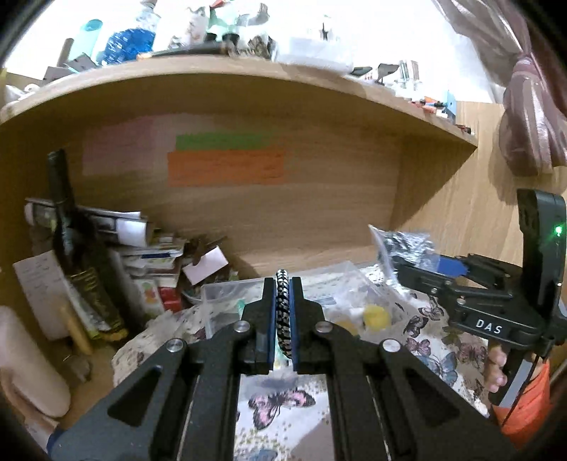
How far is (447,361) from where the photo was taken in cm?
22.3

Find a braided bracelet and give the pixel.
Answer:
(282,312)

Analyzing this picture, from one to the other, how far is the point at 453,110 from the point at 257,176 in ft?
1.406

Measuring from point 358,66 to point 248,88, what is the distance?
0.404 ft

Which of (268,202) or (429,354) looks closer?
(429,354)

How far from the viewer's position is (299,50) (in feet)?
0.400

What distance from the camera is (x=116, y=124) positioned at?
0.254 metres

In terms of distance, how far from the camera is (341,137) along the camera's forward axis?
407 millimetres

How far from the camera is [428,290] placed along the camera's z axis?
0.138 metres

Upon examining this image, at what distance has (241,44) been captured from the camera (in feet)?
0.619

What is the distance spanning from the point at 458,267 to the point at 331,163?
323mm

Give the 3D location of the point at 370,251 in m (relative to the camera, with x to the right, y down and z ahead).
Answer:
(0.239, 0.062, 0.560)

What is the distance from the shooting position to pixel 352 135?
411mm

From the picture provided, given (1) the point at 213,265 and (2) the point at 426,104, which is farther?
(1) the point at 213,265

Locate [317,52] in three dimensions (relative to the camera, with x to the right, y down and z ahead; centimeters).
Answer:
(2.6, -13.5, 12.4)

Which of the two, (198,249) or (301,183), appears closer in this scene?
(198,249)

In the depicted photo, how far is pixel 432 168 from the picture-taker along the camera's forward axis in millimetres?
391

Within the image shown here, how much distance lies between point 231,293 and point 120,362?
0.206m
